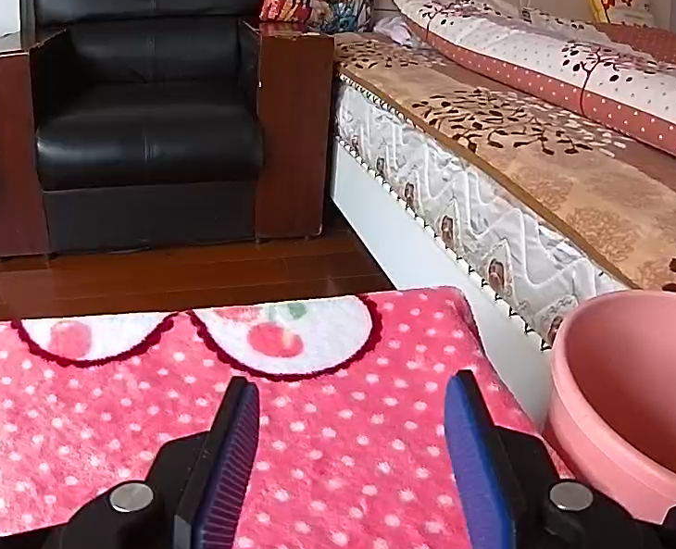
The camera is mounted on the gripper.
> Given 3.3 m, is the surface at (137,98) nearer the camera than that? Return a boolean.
true
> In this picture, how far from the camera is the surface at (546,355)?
approximately 0.703 m
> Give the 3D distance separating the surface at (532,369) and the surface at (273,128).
approximately 0.888 m
